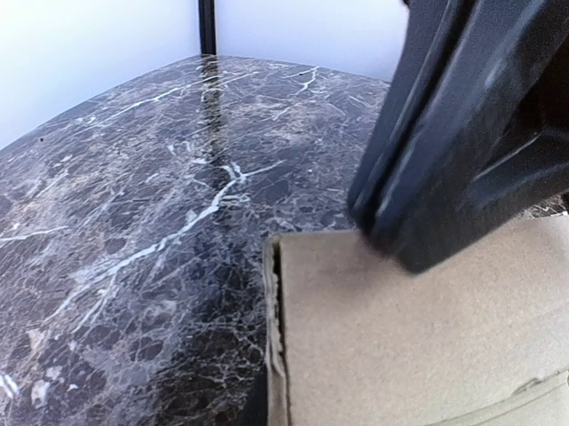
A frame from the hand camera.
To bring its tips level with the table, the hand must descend 45 mm.
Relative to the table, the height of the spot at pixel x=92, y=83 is 17 mm.
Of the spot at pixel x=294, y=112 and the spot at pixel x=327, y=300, the spot at pixel x=294, y=112 is lower.
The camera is 146 mm above the table.
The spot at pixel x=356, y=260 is 94 mm above the table.
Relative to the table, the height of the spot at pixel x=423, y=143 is 127 mm.
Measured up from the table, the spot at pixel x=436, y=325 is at 94 mm.
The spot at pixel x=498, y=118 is 133 mm above the table.
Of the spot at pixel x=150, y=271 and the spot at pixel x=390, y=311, the spot at pixel x=150, y=271 is lower.
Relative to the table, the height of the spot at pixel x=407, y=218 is 118 mm.
